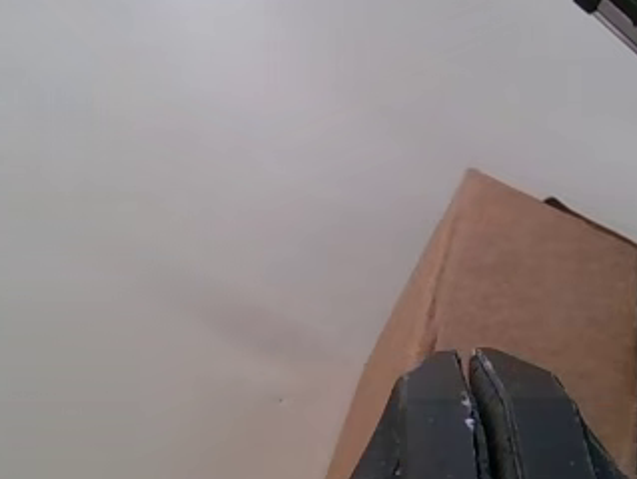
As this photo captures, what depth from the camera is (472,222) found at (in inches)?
5.19

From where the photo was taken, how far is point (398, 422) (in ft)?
0.243

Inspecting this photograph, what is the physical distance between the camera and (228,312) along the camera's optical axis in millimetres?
196

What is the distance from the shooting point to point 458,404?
7.4 cm

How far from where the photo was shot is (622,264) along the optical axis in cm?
12.1

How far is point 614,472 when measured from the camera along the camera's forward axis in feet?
0.218

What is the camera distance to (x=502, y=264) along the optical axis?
0.396ft

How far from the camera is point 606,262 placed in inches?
4.75

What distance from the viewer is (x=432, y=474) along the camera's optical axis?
6.5cm

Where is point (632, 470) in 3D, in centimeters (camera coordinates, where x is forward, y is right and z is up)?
(9.1, 3.8, -2.8)

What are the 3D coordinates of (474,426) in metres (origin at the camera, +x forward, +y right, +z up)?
(0.072, 0.015, -0.017)
